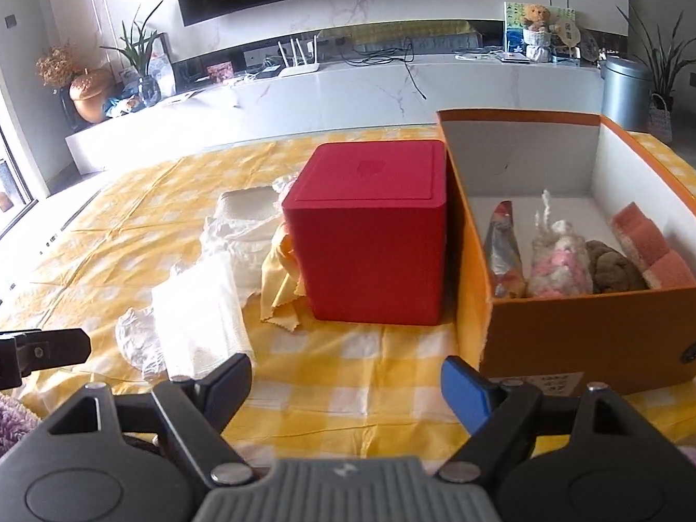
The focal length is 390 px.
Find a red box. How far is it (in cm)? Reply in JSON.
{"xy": [374, 236], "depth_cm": 27.6}
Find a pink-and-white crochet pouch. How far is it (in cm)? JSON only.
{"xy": [561, 267], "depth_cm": 22.4}
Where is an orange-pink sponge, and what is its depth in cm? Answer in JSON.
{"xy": [654, 251], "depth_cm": 22.7}
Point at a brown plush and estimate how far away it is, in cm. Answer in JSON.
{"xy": [613, 272], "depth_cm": 26.0}
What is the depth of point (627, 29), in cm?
137.4
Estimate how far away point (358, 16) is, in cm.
163.9
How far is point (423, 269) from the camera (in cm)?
28.4
